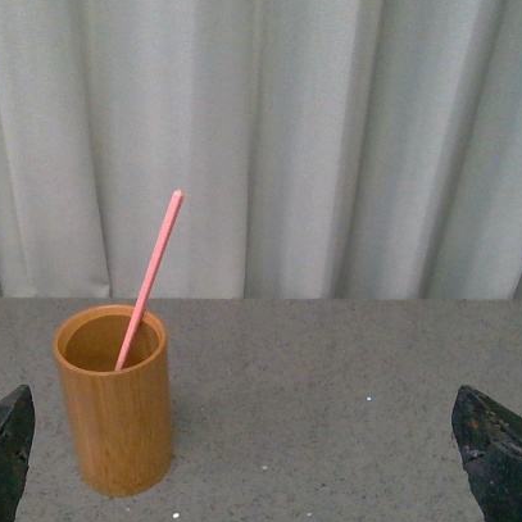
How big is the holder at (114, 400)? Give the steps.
Physical size ≈ 14.8 cm
Edge pixels: (108, 305), (118, 495)
Size in the image = √((118 - 108)² + (495 - 305)²) = 190 px
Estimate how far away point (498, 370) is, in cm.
52.9
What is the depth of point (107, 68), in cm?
53.2
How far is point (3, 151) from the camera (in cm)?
56.6
